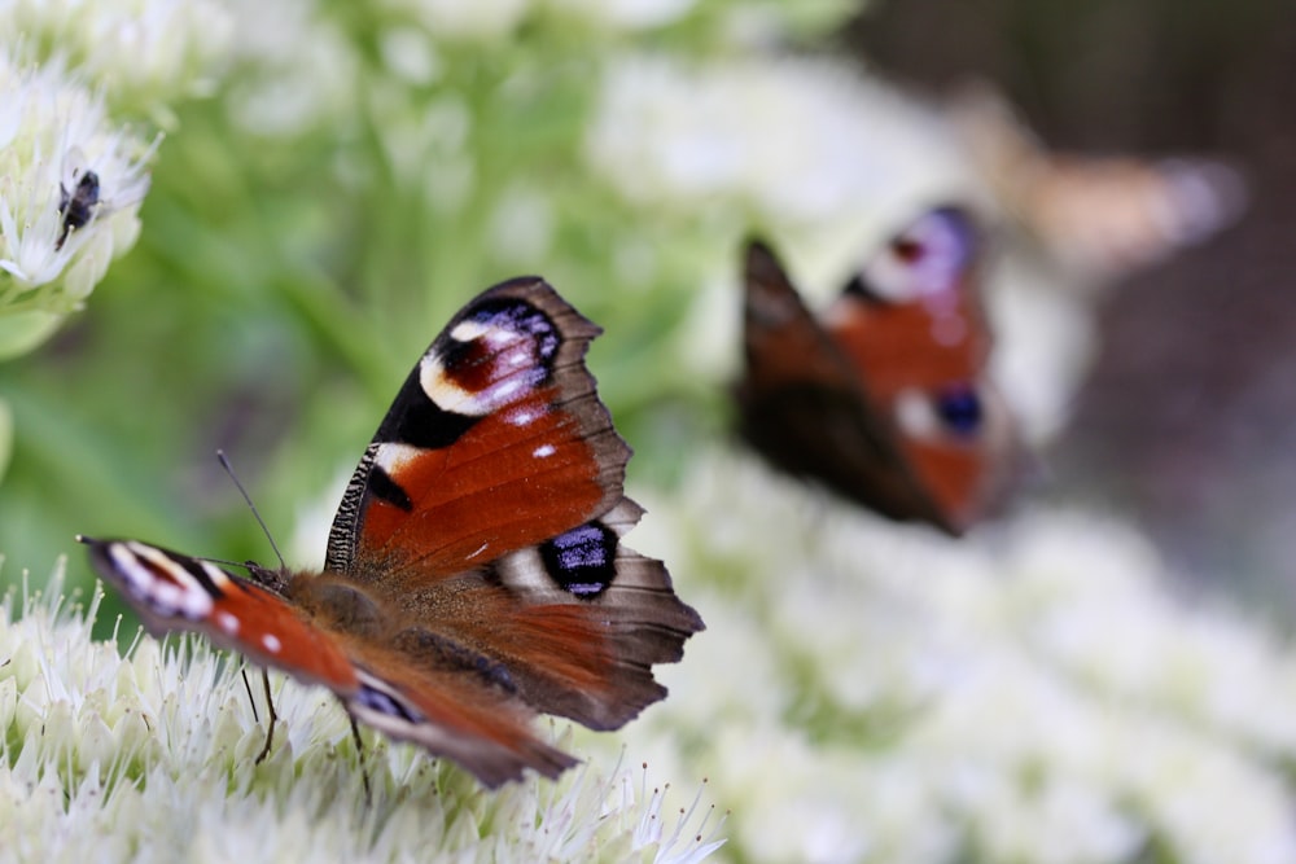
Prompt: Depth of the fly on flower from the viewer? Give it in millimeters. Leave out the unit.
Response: 152

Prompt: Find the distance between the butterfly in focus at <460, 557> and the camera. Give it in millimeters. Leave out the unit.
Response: 153

